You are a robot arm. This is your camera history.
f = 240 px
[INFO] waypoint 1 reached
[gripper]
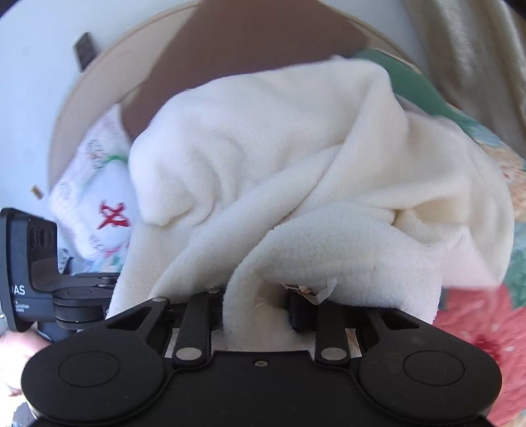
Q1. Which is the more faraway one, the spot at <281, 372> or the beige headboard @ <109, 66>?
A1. beige headboard @ <109, 66>

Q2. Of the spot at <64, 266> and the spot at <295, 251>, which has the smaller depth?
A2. spot at <295, 251>

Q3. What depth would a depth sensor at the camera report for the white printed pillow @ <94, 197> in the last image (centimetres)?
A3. 68.6

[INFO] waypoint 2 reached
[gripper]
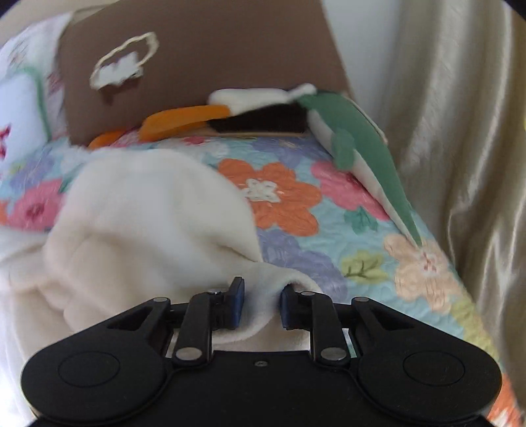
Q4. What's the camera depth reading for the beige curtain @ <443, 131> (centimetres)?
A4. 49.6

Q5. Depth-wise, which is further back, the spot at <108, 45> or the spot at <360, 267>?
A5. spot at <108, 45>

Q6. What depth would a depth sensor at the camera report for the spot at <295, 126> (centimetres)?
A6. 50.0

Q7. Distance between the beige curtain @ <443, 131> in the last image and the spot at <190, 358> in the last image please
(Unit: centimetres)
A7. 74.4

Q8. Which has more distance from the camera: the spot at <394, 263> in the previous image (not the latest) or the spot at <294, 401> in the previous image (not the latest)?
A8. spot at <394, 263> in the previous image (not the latest)

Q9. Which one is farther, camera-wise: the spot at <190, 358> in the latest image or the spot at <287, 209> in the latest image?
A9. spot at <287, 209> in the latest image

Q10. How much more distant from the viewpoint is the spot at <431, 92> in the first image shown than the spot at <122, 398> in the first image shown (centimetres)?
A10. 24.1

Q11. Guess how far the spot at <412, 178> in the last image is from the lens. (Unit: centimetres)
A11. 61.2

